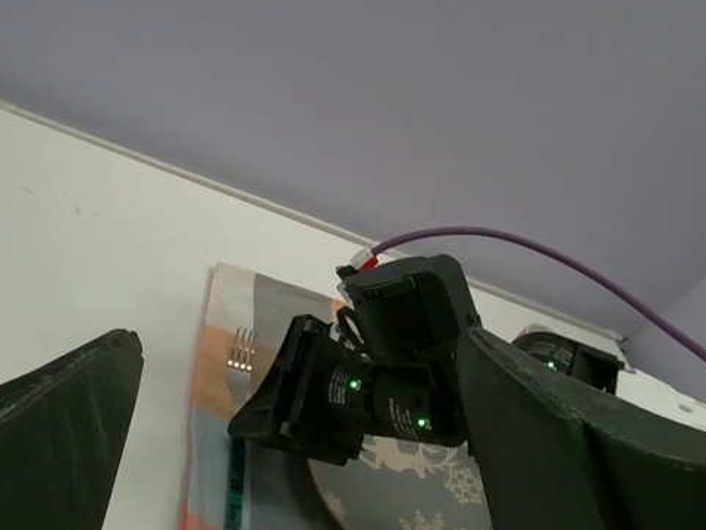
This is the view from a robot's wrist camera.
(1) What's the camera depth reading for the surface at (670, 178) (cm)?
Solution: 86.6
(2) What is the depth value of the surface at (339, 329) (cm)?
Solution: 44.9
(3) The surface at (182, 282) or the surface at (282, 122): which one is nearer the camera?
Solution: surface at (182, 282)
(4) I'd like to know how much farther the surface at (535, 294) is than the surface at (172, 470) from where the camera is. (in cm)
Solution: 56.2
